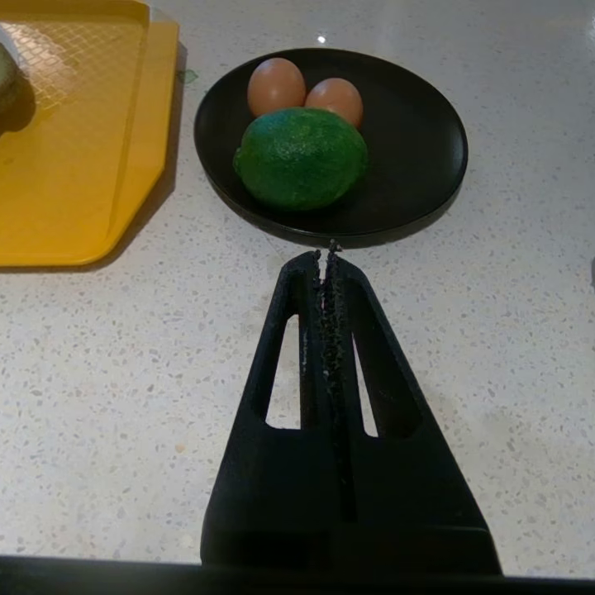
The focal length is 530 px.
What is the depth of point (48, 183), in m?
0.375
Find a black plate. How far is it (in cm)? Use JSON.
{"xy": [411, 130], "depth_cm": 40.9}
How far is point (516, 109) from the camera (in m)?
0.445
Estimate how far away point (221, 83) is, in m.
0.417
